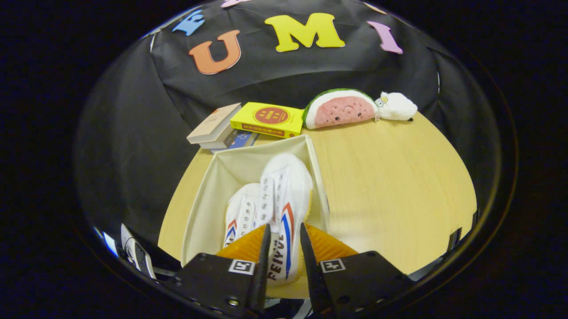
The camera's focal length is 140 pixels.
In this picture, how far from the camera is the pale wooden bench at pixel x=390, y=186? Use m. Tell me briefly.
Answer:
The camera is separated from the pale wooden bench at pixel x=390, y=186 by 0.286 metres.
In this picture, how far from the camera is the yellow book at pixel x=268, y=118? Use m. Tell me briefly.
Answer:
The camera is separated from the yellow book at pixel x=268, y=118 by 0.498 metres.
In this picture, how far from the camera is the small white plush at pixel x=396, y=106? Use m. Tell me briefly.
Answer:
The camera is separated from the small white plush at pixel x=396, y=106 by 0.401 metres.
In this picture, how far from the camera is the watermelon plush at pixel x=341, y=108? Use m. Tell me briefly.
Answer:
The camera is separated from the watermelon plush at pixel x=341, y=108 by 0.447 metres.
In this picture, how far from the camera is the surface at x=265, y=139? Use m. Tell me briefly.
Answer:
The camera is separated from the surface at x=265, y=139 by 0.541 metres.
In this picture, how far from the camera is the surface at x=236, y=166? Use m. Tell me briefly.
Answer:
The camera is separated from the surface at x=236, y=166 by 0.289 metres.
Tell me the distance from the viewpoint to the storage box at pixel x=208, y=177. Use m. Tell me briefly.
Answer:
The range from the camera to the storage box at pixel x=208, y=177 is 0.227 metres.
